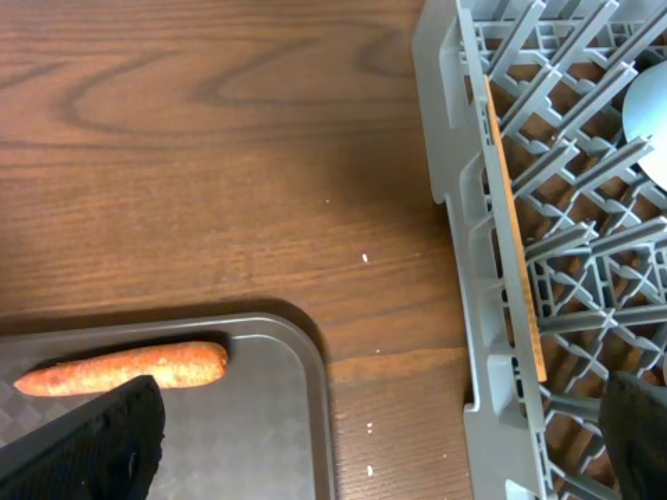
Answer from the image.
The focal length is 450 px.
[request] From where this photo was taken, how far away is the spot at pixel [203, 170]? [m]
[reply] 0.359 metres.
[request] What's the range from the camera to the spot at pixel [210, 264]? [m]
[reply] 0.342 metres.
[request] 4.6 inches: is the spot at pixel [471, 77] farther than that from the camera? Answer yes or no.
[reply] Yes.
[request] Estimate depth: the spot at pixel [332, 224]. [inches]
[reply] 13.8 inches.
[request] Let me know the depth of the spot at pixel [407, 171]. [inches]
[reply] 14.2 inches.
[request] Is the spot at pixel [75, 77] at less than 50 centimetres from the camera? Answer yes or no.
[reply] Yes.
